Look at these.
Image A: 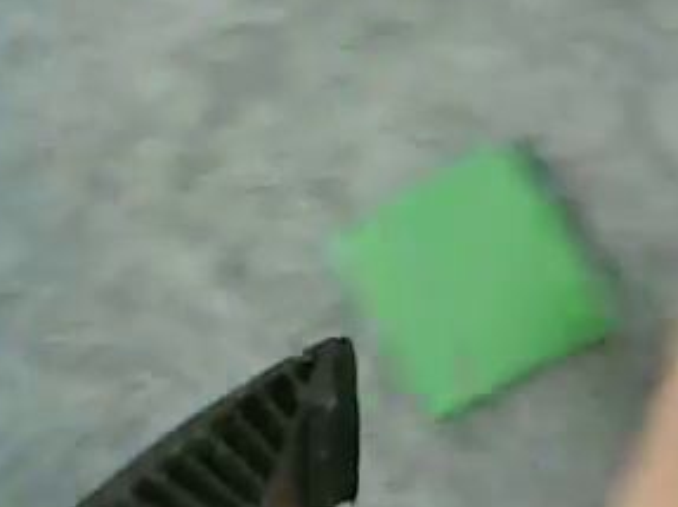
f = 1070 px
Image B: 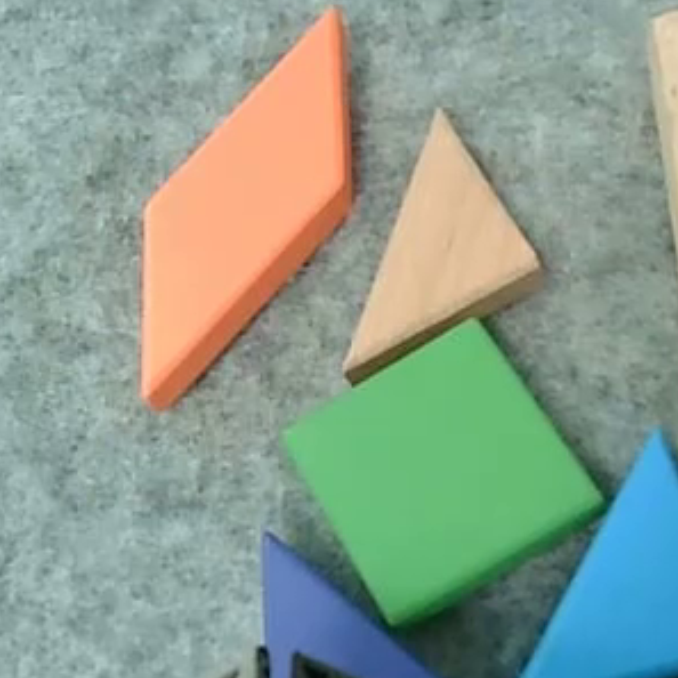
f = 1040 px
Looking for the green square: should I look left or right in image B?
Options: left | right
right
